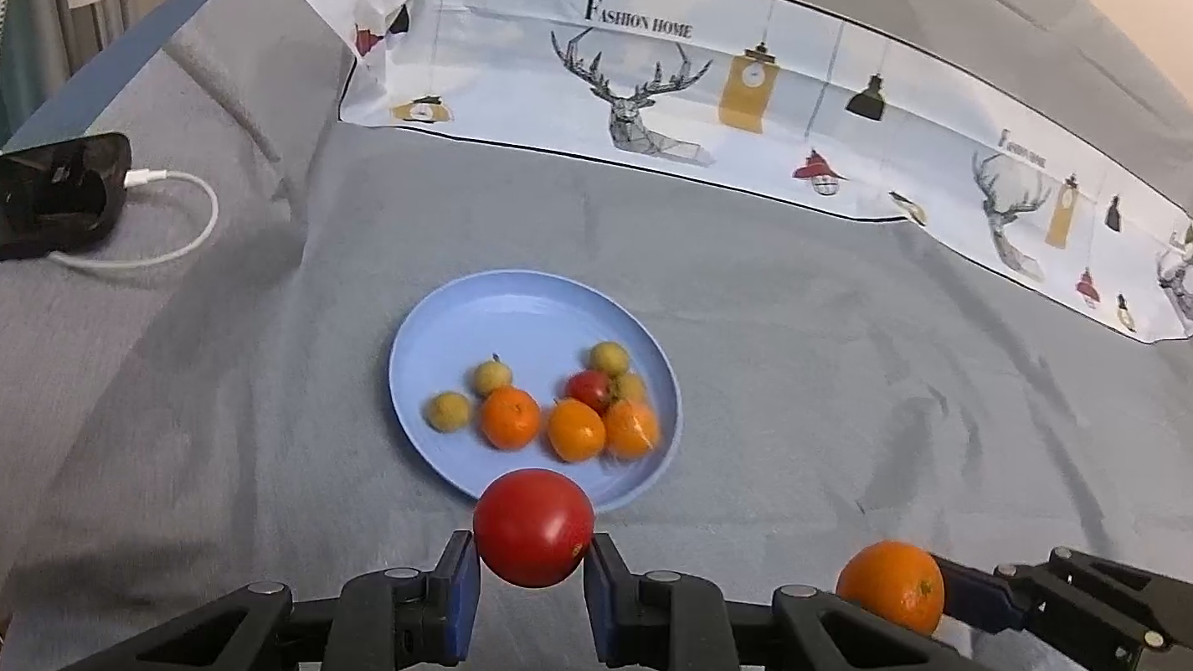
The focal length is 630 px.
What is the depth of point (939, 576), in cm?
16.0
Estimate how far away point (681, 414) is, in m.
0.413
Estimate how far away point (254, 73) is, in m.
0.341
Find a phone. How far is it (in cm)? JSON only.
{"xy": [57, 198], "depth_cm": 22.3}
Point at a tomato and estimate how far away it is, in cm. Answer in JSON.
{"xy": [532, 523], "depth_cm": 13.8}
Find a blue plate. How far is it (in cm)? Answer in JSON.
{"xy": [532, 318], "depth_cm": 45.5}
